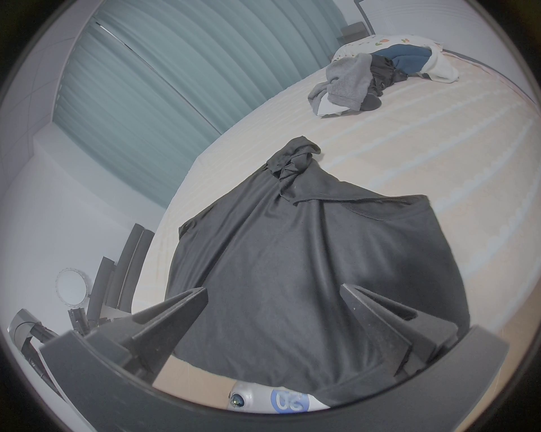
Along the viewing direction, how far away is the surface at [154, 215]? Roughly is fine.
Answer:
about 199 cm
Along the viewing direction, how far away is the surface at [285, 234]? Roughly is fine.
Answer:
about 22 cm
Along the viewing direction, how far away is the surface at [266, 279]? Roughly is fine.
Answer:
about 20 cm
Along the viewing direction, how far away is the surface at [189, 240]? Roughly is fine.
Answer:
about 39 cm
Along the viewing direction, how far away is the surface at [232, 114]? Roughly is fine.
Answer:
about 124 cm
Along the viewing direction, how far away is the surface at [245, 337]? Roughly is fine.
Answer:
about 16 cm
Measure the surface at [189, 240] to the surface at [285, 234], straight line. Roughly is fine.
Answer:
about 32 cm
